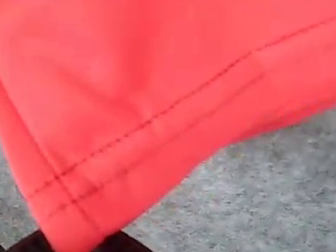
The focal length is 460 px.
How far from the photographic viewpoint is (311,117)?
0.523 feet

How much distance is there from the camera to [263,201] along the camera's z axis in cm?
18.2

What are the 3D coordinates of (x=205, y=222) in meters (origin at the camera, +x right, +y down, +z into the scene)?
(0.016, 0.040, 0.192)

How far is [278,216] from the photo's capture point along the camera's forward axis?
0.185 meters

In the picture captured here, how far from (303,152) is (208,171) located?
1.35 inches

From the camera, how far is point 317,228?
7.27 inches

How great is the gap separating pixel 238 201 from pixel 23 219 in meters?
0.100

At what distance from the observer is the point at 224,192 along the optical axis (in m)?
0.182

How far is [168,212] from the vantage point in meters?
0.193

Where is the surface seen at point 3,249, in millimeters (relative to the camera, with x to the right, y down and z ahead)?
(-84, 64, 227)

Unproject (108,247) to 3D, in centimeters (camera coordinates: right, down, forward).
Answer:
(-1.5, 3.2, 11.7)

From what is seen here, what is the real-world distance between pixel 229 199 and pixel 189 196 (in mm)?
16

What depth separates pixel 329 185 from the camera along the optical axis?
17.3 centimetres

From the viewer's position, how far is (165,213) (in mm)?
193

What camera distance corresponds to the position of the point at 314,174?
171 mm
